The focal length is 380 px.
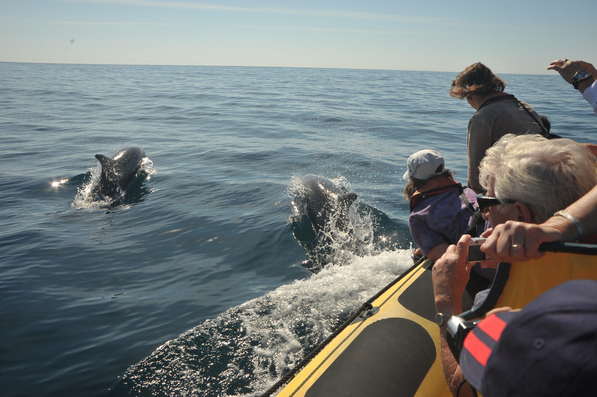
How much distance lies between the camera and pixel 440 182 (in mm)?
3186

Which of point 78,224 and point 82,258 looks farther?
point 78,224

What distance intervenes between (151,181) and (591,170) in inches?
409

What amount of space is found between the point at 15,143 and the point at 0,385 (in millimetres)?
15352

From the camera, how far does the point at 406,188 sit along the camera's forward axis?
3.46 m

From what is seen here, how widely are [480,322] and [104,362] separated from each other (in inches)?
165

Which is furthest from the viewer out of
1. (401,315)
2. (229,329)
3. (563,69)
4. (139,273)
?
(139,273)

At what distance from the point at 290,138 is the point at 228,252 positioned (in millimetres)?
10250

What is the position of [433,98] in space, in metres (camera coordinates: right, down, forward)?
(10.93, -8.11, 30.98)

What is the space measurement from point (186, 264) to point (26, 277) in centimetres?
237

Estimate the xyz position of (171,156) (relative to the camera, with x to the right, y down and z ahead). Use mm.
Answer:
(-4507, -1506, 13570)

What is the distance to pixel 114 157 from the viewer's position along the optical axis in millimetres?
10602

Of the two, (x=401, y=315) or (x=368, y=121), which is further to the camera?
(x=368, y=121)

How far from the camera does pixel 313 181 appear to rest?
25.1 ft

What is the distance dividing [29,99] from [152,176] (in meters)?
26.4

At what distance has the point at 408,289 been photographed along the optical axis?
3395 millimetres

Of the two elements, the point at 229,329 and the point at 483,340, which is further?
the point at 229,329

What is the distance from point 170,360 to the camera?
4.04 metres

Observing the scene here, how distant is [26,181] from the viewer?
10633 mm

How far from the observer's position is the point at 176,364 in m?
3.97

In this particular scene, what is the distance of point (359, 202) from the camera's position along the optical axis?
820 centimetres

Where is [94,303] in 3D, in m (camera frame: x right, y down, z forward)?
(-2.77, 1.43, 5.18)

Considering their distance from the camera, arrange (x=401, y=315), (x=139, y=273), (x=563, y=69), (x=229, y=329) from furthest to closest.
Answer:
(x=139, y=273), (x=229, y=329), (x=563, y=69), (x=401, y=315)
